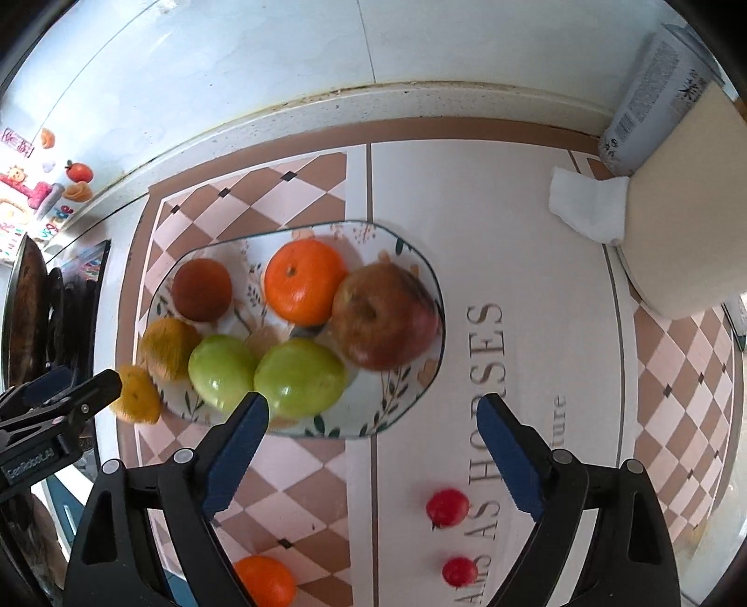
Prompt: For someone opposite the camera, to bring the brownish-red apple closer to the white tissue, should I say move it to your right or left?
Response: left

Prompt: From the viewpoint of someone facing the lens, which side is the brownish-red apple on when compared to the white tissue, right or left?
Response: right

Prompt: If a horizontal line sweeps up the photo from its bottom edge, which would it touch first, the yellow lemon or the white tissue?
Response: the yellow lemon

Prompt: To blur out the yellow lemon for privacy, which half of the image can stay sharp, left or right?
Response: right

